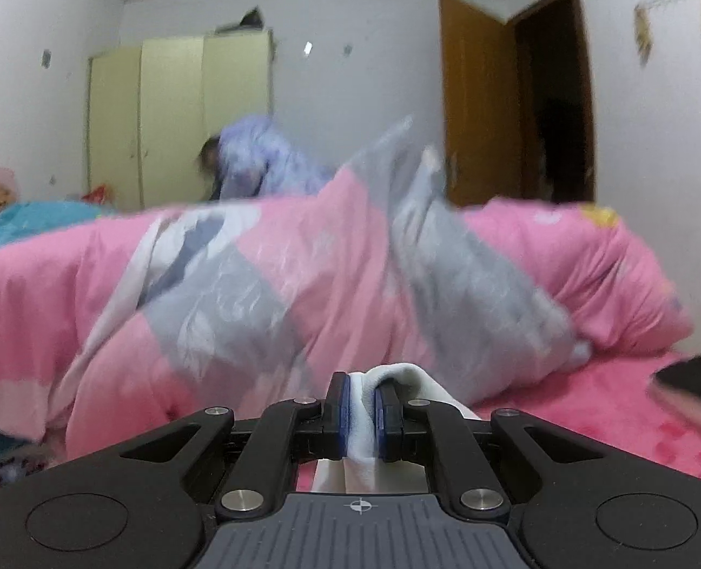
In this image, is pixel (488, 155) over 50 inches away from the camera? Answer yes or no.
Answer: Yes
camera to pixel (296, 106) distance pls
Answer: Approximately 228.6 centimeters.
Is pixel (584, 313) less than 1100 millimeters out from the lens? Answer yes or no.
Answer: Yes
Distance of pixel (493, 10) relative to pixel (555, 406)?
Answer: approx 273.9 centimeters
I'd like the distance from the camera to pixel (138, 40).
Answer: Approximately 200.7 centimeters.
